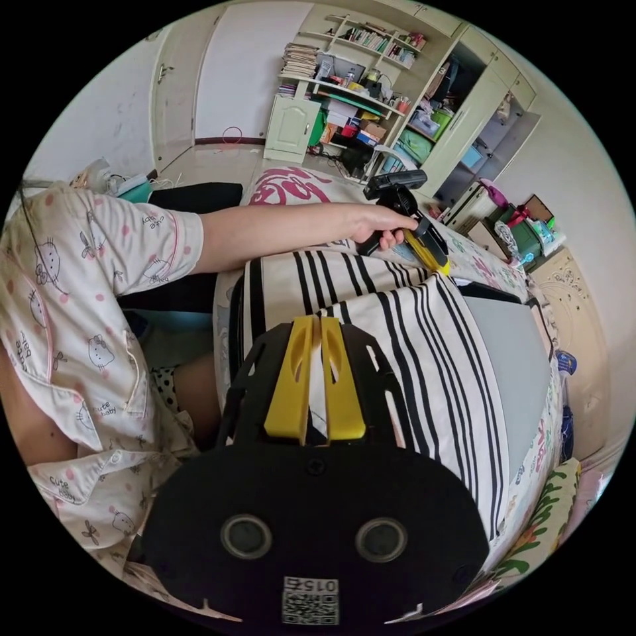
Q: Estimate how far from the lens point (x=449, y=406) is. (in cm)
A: 21.9
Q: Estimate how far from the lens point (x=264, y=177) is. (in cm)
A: 42.6
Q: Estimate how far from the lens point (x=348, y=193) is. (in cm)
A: 49.1
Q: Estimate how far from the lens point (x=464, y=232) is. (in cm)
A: 181.3
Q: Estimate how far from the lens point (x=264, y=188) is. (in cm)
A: 40.1
